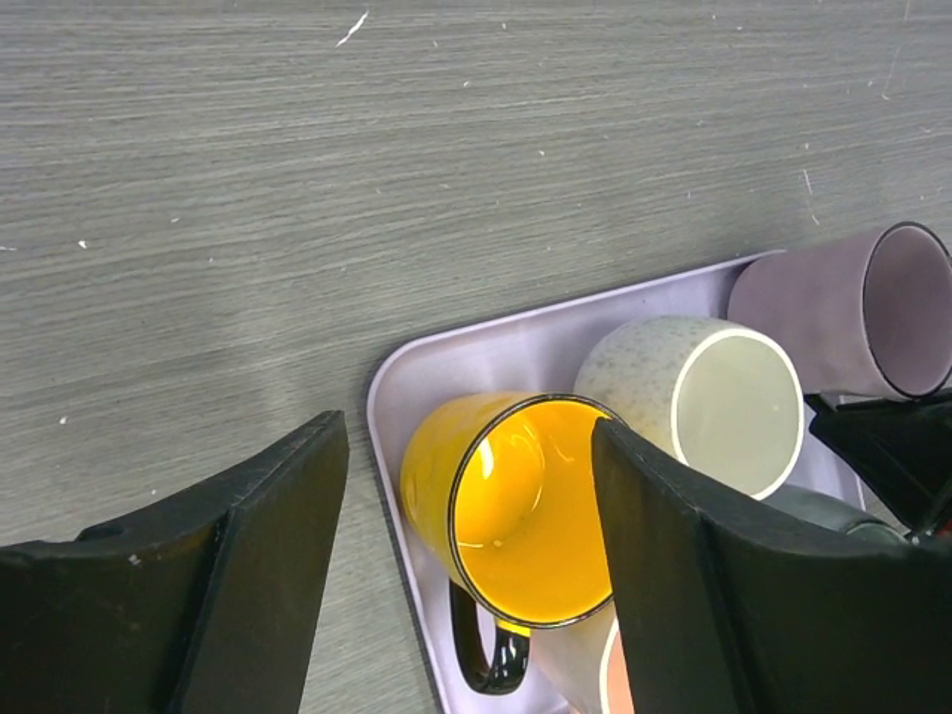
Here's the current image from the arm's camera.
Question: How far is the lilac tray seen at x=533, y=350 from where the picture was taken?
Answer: About 31.0 cm.

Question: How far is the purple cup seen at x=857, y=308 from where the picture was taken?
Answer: About 27.6 cm.

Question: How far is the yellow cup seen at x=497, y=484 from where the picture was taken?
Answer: About 28.6 cm.

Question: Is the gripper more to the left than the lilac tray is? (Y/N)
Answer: Y

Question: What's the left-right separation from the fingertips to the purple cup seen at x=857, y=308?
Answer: 18.4 cm right, roughly.

